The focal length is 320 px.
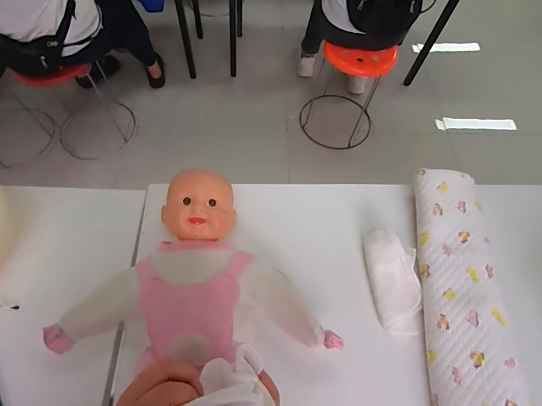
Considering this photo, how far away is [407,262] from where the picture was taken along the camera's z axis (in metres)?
0.53

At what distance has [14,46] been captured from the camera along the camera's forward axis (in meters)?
1.02

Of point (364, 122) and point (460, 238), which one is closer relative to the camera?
point (460, 238)

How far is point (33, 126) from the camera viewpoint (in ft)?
4.77

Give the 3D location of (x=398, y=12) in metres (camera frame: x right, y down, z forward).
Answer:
(0.409, -0.620, 1.091)

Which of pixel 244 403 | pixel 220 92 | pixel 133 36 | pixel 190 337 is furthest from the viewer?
pixel 220 92

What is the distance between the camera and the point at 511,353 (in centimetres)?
45.3

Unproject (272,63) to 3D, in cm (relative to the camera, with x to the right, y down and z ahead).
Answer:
(0.4, -77.9, 180.8)

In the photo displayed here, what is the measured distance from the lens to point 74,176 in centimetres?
142.6

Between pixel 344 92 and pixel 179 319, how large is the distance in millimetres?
1594

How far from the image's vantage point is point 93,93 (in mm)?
1578

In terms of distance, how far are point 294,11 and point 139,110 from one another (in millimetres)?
1110

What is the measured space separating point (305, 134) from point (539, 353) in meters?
1.25

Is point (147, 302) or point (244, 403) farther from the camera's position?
point (147, 302)

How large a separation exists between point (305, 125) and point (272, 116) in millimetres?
186

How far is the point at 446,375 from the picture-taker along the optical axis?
0.45m

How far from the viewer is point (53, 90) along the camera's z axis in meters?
1.50

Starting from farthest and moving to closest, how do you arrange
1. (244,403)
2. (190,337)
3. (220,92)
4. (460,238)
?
(220,92) → (460,238) → (190,337) → (244,403)

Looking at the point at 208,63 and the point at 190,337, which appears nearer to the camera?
the point at 190,337

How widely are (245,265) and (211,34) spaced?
173.3 centimetres

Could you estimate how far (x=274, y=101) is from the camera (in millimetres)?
1703

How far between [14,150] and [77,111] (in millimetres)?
334

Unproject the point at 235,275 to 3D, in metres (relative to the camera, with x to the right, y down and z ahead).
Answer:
(-0.052, 0.104, 0.458)
